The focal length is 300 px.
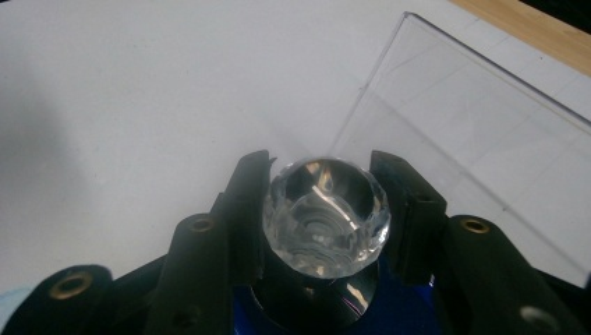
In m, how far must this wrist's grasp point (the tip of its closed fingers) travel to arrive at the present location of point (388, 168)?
0.03

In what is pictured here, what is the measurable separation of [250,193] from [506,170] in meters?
0.18

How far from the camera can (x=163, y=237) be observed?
0.16m

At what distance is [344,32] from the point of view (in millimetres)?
260

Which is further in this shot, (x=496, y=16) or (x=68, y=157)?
(x=496, y=16)

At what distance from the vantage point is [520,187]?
0.18 m

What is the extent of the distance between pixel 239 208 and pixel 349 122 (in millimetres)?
146

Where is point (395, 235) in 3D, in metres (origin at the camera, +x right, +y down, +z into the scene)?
(0.028, 0.019, 0.083)

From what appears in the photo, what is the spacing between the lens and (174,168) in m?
0.18

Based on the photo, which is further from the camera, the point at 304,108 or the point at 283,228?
the point at 304,108

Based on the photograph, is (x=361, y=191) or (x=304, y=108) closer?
(x=361, y=191)

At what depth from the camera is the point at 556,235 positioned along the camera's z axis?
0.16 metres

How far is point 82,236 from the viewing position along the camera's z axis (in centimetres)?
16.1

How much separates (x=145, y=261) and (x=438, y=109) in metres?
0.21

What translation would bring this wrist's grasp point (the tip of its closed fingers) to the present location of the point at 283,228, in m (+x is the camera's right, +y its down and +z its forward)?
(-0.012, 0.010, -0.032)

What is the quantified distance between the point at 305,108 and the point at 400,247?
0.15m

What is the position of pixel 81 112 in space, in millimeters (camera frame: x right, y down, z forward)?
(-147, -38, 208)

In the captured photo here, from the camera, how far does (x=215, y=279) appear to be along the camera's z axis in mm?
55

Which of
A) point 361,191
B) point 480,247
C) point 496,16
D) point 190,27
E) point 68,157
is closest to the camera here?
point 480,247

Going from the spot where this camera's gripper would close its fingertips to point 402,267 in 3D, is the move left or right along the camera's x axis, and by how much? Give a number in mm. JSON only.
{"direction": "right", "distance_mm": 20}

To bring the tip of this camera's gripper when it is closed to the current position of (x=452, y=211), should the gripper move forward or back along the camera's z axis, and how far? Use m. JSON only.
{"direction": "forward", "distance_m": 0.058}

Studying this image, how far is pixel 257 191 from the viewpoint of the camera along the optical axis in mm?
82

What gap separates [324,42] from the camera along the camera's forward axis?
0.25m

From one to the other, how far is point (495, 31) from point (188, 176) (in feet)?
0.93

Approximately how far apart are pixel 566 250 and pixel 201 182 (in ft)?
0.67

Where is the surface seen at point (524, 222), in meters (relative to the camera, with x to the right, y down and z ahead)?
(0.128, 0.031, 0.168)

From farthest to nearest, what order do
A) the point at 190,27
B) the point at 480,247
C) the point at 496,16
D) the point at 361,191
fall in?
the point at 496,16 > the point at 190,27 > the point at 361,191 > the point at 480,247
